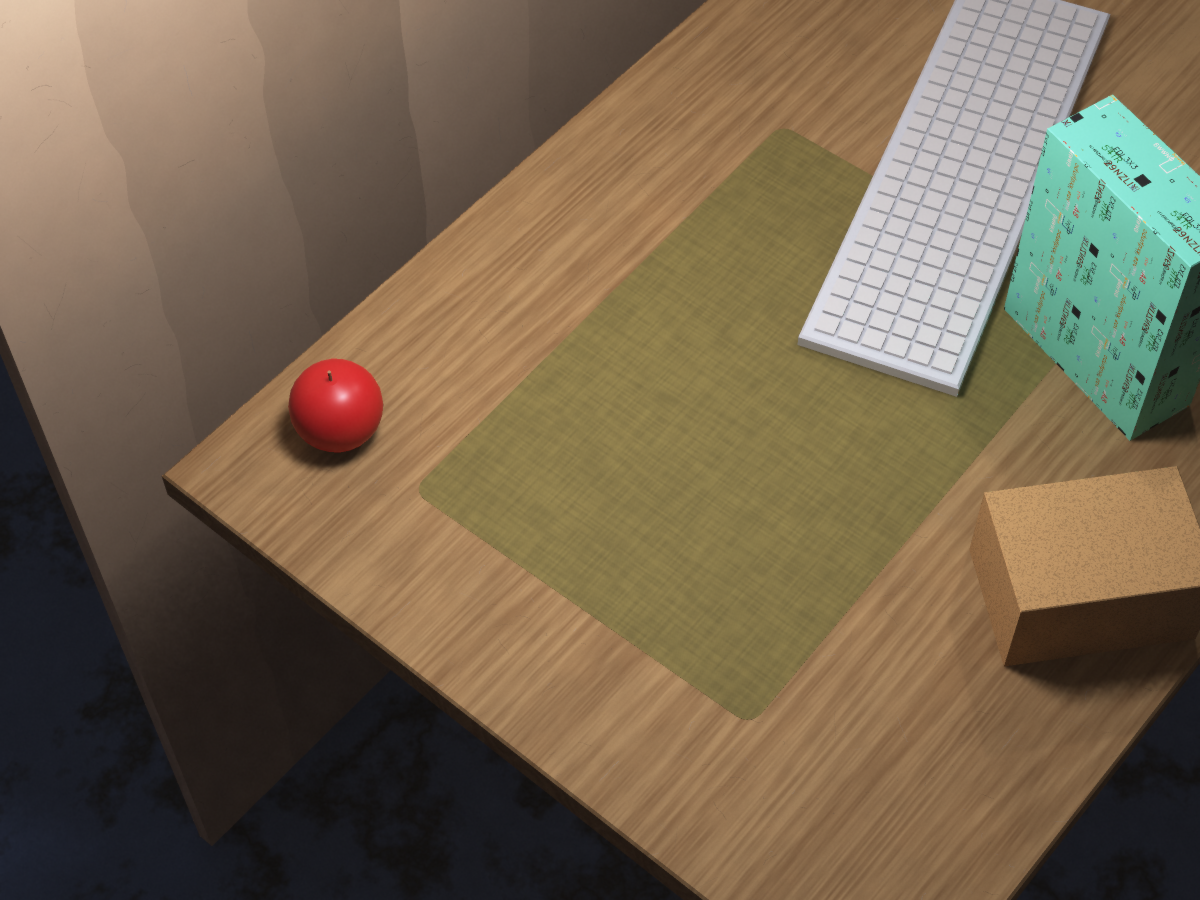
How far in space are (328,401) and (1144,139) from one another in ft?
2.016

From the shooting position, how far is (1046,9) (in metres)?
1.827

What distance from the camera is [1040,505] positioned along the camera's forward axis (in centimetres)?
147.0

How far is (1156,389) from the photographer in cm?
154.7

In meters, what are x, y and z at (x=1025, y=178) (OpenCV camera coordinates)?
(0.347, -0.222, 1.719)

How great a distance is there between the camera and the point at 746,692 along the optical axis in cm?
147.8

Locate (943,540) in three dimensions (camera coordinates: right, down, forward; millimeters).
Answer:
(252, 66, 1547)

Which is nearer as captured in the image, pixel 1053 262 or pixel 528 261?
pixel 1053 262

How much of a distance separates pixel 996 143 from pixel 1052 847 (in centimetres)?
61.6

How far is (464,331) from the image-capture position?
165.9cm

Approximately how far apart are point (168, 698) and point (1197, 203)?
3.753ft

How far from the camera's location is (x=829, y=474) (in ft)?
5.183

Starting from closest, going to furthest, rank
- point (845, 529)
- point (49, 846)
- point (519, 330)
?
1. point (845, 529)
2. point (519, 330)
3. point (49, 846)

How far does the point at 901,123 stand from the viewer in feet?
5.768

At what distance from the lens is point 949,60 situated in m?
1.794

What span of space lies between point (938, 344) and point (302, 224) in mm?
565

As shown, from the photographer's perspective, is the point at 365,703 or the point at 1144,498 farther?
the point at 365,703
